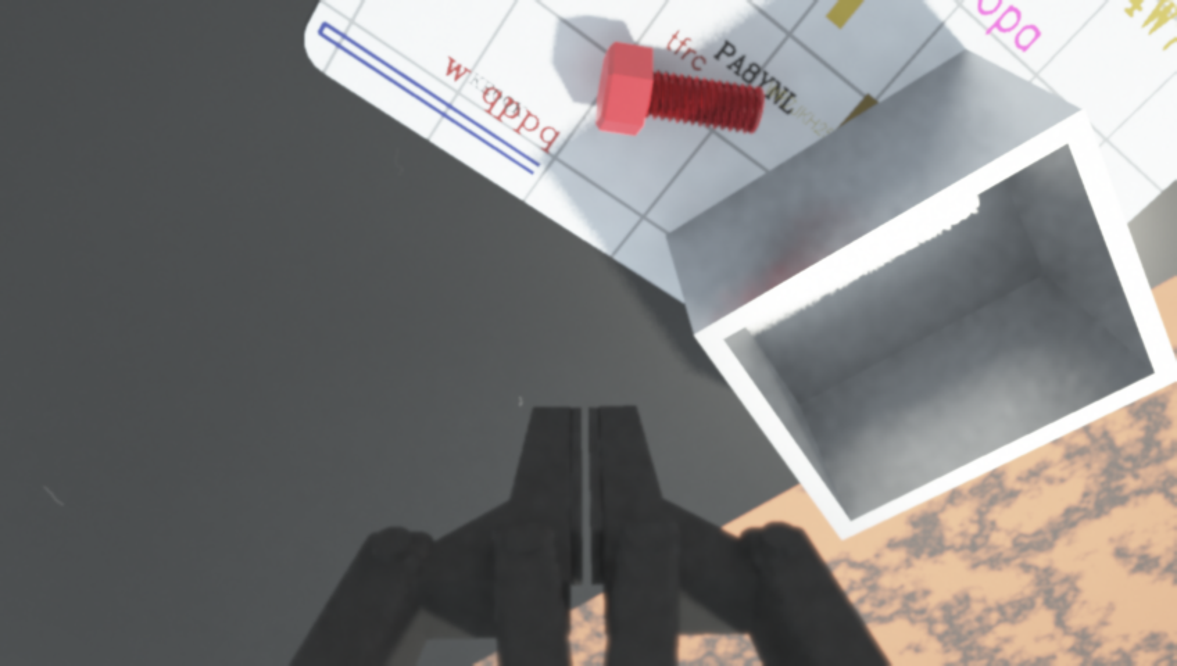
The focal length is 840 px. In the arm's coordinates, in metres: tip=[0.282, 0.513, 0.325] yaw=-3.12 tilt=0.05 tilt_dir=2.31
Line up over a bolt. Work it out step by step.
Bolt: at (669, 96)
Where the gripper would land: (560, 49)
Error right in the picture ≈ 0.042 m
Error up in the picture ≈ -0.013 m
Picture right, in the arm's axes = (cos(yaw), sin(yaw)) = (cos(-3.12), sin(-3.12)) = (-1.000, -0.022)
Picture up, in the arm's axes = (-sin(yaw), cos(yaw)) = (0.022, -1.000)
Move = error right × picture right + error up × picture up = 0.042 × (-1.000, -0.022) + (-0.013) × (0.022, -1.000) = (-0.042, 0.012) m
New position = tip + move = (0.282, 0.513) + (-0.042, 0.012) = (0.240, 0.525) m
Length of the move = √((-0.042)² + 0.012²) = 0.044 m
Already lined up (within 0.02 m)? 0.044 ≥ 0.02, so no
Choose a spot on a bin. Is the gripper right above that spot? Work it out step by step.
Bin: at (934, 307)
Where the gripper would land: (560, 49)
Error right in the picture ≈ 0.180 m
Error up in the picture ≈ -0.126 m
Picture right, in the arm's axes = (cos(yaw), sin(yaw)) = (cos(-3.12), sin(-3.12)) = (-1.000, -0.022)
Picture up, in the arm's axes = (-sin(yaw), cos(yaw)) = (0.022, -1.000)
Move = error right × picture right + error up × picture up = 0.180 × (-1.000, -0.022) + (-0.126) × (0.022, -1.000) = (-0.183, 0.122) m
New position = tip + move = (0.282, 0.513) + (-0.183, 0.122) = (0.099, 0.635) m
Length of the move = √((-0.183)² + 0.122²) = 0.220 m
Lined up (within 0.02 m)? 0.220 ≥ 0.02, so no
